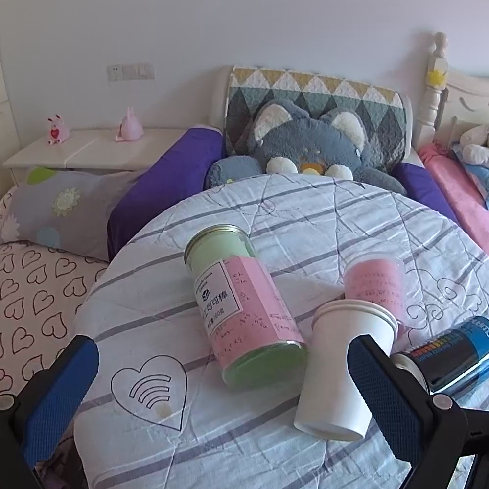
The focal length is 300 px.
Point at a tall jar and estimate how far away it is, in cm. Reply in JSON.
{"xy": [256, 340], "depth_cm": 19.0}
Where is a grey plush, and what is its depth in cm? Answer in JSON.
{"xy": [305, 139], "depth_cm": 86.7}
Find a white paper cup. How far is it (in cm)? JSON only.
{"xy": [332, 408], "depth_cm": 16.4}
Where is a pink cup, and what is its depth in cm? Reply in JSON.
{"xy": [373, 276], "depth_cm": 24.4}
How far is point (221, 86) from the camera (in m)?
0.99
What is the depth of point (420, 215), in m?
0.40
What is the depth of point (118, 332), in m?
0.26
